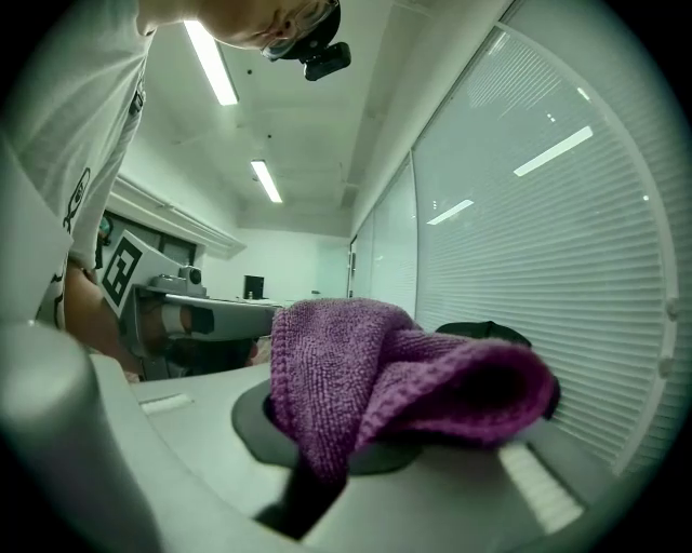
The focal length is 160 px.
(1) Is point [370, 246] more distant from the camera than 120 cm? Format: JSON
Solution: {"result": true}
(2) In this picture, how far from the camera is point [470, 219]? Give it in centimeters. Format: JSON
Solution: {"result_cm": 61.9}
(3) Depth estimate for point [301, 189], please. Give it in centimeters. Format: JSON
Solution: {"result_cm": 368.2}
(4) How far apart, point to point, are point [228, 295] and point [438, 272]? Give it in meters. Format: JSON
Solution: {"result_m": 4.715}
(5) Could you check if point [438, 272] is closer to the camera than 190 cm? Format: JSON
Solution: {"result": true}
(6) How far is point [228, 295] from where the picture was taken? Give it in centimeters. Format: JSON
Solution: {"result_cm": 382.0}
